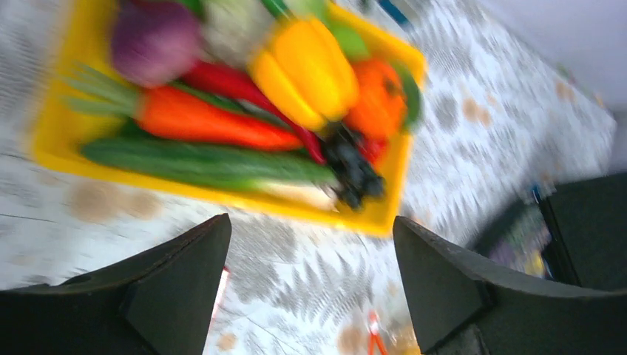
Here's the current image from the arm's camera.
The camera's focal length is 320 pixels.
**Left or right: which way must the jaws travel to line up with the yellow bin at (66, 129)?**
The yellow bin at (66, 129)? left.

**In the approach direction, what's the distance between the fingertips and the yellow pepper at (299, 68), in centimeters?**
About 14.6 centimeters.

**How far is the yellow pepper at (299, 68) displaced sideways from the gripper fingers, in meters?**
0.011 meters to the left to line up with the yellow pepper at (299, 68).

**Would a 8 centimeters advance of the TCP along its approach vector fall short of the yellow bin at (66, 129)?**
yes

